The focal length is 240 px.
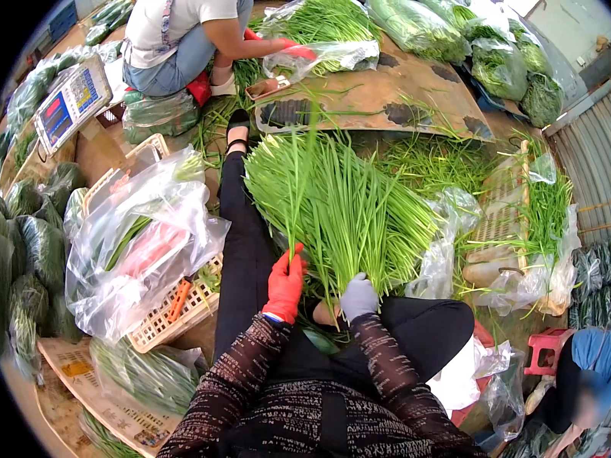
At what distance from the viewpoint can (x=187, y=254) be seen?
460mm

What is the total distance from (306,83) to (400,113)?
0.404 metres

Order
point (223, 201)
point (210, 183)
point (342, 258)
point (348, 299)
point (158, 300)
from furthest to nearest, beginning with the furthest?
point (210, 183) → point (223, 201) → point (342, 258) → point (348, 299) → point (158, 300)

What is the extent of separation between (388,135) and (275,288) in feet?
2.538

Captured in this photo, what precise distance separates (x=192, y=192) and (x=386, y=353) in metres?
0.433

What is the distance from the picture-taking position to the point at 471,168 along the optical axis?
0.893 meters

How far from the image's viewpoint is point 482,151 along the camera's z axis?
958 millimetres

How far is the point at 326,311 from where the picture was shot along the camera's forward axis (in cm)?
60.0

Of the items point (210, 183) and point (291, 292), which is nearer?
point (291, 292)

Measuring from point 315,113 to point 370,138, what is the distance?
284mm

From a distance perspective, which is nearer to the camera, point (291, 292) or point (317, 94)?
point (291, 292)

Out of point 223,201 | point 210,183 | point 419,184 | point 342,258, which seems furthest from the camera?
point 419,184

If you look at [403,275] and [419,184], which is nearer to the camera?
[403,275]

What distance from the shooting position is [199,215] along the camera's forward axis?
355 mm

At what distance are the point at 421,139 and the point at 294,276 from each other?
0.841 meters

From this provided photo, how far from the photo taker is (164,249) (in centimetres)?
43.7

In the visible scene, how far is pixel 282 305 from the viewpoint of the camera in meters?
0.406

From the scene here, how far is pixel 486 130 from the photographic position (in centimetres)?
85.7

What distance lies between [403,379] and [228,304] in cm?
37.9

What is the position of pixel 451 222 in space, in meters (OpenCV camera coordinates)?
(0.514, -0.027, 0.711)

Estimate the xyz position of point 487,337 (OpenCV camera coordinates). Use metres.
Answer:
(0.653, 0.399, 0.593)

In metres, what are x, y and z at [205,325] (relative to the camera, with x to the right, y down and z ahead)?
(-0.321, 0.298, 0.648)

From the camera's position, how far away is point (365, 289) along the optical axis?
486mm
